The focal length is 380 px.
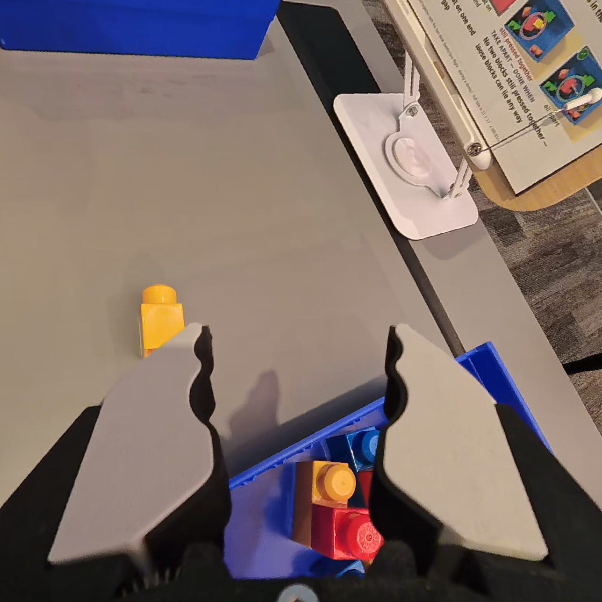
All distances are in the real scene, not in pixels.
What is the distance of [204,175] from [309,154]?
14.0 centimetres

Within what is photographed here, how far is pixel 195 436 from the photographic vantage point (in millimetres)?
79

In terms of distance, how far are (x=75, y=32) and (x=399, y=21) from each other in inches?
12.12

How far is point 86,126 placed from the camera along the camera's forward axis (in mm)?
382

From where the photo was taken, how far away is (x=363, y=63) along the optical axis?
0.603m

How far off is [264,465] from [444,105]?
360mm

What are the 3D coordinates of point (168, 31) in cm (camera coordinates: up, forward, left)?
(27.2, 42.8, 13.6)

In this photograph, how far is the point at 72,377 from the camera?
287 mm

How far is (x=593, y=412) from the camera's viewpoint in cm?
158.8

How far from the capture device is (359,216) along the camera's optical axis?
47.6 centimetres

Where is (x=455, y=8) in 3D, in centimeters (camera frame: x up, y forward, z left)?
(26.5, 38.4, -14.3)

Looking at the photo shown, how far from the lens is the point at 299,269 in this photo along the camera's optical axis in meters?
0.410

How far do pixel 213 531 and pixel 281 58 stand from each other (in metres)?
0.583

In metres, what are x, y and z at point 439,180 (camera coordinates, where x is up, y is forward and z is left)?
(0.163, 0.554, -0.195)

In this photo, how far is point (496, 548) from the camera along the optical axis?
0.056 metres

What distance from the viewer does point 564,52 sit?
334mm
